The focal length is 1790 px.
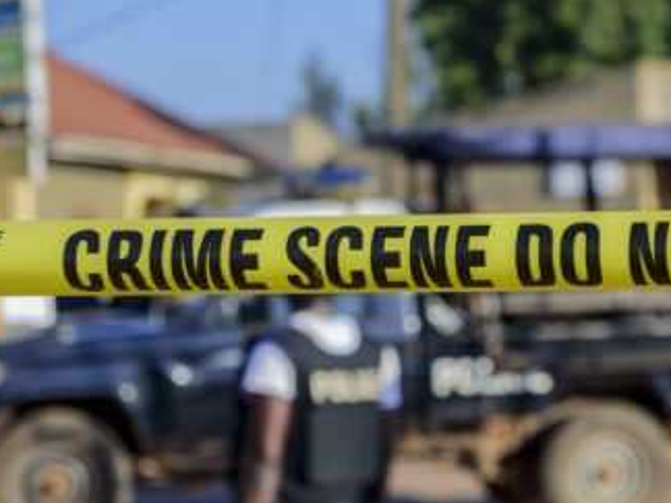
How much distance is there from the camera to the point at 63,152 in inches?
970

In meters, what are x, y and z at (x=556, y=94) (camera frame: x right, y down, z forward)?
(5.13, -3.66, 41.65)

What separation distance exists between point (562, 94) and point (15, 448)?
103 ft

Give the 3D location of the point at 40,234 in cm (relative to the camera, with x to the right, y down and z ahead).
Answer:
(-44, -2, 269)

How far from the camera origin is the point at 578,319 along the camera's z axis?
12.0 meters

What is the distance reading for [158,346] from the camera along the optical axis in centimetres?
1148

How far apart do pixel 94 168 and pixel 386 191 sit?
216 inches

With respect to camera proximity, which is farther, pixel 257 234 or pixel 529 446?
pixel 529 446

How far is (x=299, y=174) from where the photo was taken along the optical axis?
499 inches

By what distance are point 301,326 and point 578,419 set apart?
6.59 meters

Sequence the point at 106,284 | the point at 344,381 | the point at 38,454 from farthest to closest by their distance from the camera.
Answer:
1. the point at 38,454
2. the point at 344,381
3. the point at 106,284

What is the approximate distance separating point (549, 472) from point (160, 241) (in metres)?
9.11

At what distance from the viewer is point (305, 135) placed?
138 feet

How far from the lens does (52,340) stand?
1147 cm

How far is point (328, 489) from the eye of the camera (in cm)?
526

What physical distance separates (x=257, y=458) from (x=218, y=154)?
955 inches

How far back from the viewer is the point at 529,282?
8.39 feet

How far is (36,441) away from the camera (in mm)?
11297

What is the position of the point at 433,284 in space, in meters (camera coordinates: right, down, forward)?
(0.14, 0.05, 2.58)

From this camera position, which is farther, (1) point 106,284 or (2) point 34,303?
(2) point 34,303

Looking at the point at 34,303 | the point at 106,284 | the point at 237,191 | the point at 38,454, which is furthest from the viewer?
the point at 237,191

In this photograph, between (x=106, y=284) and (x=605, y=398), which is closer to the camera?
(x=106, y=284)

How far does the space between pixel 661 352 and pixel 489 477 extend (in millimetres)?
1406
